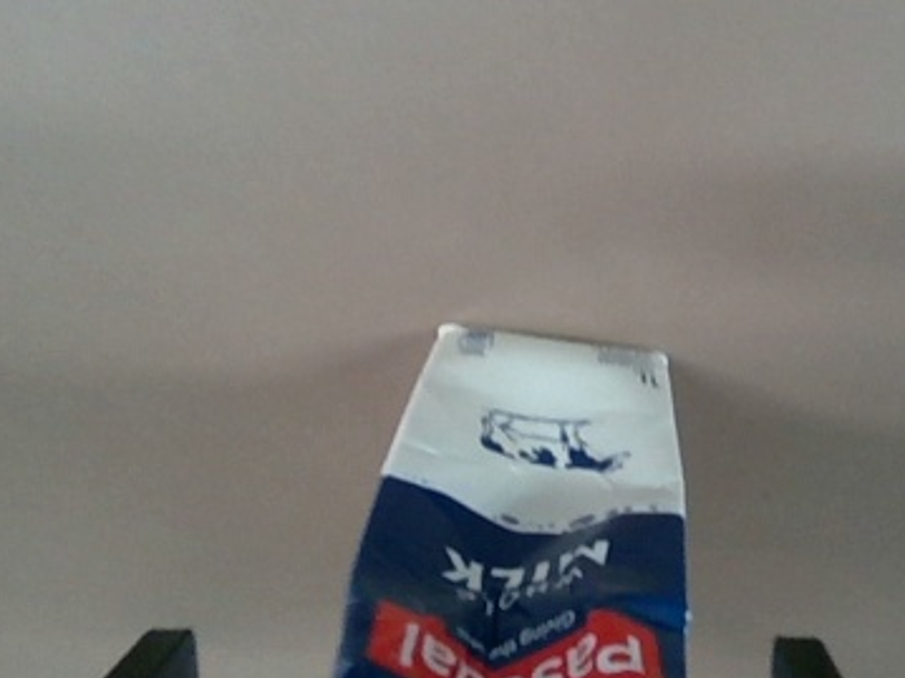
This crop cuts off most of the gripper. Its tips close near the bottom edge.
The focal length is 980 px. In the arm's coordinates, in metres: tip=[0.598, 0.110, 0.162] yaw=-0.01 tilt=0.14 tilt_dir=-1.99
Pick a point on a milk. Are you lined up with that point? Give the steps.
Milk: pixel (535, 646)
Going straight down, the gripper lands at: (500, 628)
Error right in the picture ≈ 0.007 m
Error up in the picture ≈ -0.003 m
Picture right, in the arm's axes = (cos(yaw), sin(yaw)) = (cos(-0.01), sin(-0.01)) = (1.000, -0.010)
Picture up, in the arm's axes = (-sin(yaw), cos(yaw)) = (0.010, 1.000)
Move = error right × picture right + error up × picture up = 0.007 × (1.000, -0.010) + (-0.003) × (0.010, 1.000) = (0.007, -0.003) m
New position = tip + move = (0.598, 0.110) + (0.007, -0.003) = (0.605, 0.107) m
Distance to move = √(0.007² + (-0.003)²) = 0.008 m
Lined up (within 0.02 m)? 0.008 < 0.02, so yes
